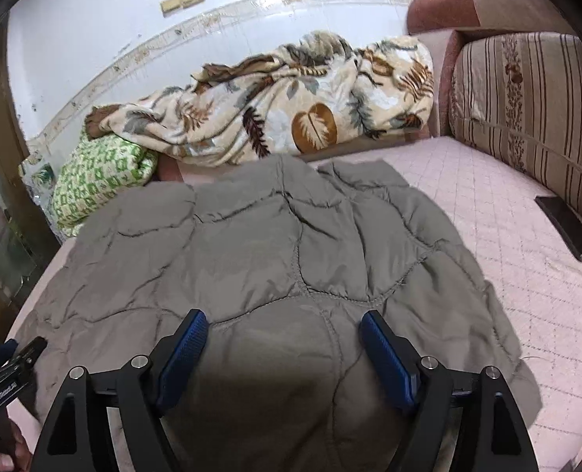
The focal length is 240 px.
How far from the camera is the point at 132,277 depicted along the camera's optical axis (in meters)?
0.150

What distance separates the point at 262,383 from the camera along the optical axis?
9.2 centimetres

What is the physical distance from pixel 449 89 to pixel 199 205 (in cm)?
73.6

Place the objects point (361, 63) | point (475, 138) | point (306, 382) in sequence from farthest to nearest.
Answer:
point (361, 63), point (475, 138), point (306, 382)

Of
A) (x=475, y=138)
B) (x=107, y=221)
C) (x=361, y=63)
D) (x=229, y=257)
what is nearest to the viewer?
(x=229, y=257)

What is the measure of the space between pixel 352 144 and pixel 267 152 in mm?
210

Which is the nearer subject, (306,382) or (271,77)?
(306,382)

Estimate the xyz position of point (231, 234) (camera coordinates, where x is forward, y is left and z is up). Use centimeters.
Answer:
(16.6, 4.2, 0.1)

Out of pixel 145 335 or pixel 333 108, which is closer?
pixel 145 335

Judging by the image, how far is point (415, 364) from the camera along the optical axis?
68mm

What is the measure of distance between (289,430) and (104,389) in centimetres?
7.4

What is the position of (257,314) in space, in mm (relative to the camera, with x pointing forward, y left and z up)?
(119, 17, -40)

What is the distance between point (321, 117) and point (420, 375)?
567mm

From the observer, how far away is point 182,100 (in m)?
0.585

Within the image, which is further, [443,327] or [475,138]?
[475,138]

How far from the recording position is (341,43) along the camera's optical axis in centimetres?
57.2

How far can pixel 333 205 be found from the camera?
0.191 meters

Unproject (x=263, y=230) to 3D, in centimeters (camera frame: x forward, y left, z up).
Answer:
(16.6, 1.9, 0.4)

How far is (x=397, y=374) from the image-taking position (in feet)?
0.224

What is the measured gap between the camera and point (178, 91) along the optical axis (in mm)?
627

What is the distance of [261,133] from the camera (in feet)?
1.832

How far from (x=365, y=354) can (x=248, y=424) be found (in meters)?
0.063

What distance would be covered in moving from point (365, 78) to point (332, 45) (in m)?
0.199
